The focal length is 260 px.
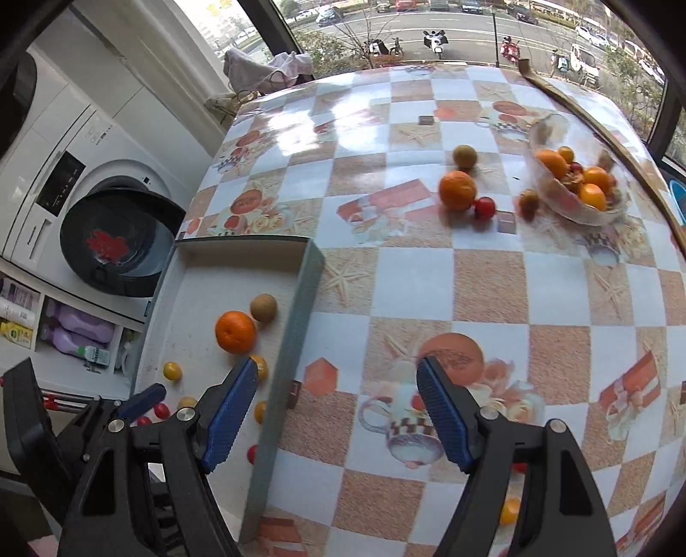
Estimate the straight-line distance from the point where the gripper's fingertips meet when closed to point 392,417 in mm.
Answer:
87

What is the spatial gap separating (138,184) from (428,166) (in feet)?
3.350

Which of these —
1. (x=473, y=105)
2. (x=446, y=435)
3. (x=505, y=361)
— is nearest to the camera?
(x=446, y=435)

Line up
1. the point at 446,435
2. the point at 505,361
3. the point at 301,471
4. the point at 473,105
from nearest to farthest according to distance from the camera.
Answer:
the point at 446,435
the point at 505,361
the point at 301,471
the point at 473,105

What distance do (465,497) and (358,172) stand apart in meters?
0.295

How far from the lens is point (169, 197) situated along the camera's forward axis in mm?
875

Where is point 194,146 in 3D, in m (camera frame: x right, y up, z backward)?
(-0.744, 0.771, -1.085)

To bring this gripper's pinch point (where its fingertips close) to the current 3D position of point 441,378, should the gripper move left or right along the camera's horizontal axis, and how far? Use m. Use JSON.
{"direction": "right", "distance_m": 0.039}

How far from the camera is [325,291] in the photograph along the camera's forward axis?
23.6 cm

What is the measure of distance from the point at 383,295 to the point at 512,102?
35.0cm

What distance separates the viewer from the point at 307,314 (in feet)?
0.737

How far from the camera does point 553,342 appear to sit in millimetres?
153

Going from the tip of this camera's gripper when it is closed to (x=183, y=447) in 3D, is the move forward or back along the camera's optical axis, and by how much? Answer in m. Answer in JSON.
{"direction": "back", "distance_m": 0.073}

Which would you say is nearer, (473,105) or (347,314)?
(347,314)

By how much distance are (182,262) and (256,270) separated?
0.430ft

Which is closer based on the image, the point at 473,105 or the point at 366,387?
the point at 366,387

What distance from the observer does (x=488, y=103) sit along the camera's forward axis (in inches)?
9.89

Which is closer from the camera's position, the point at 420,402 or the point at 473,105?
the point at 420,402

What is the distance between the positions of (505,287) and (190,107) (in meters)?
1.181

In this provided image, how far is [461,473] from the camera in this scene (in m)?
0.146

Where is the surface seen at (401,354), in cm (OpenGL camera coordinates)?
(5.0, -4.7, -19.5)

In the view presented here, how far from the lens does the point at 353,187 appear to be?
268 millimetres

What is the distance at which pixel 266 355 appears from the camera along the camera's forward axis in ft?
0.753

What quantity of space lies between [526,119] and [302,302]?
1.212 feet

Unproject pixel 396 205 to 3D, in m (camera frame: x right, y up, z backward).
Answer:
(0.058, 0.086, -0.243)

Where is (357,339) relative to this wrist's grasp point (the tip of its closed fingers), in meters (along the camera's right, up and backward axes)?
(0.016, -0.001, -0.082)

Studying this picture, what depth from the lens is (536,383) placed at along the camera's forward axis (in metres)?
0.149
